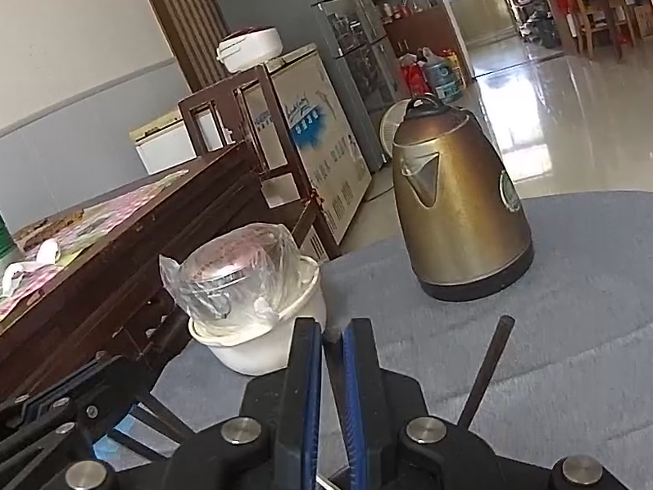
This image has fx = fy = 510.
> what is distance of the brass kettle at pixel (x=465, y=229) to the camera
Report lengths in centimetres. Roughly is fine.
54 cm, roughly.
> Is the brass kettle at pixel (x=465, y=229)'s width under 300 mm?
Yep
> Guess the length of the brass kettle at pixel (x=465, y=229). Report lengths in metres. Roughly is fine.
I'd say 0.24 m.
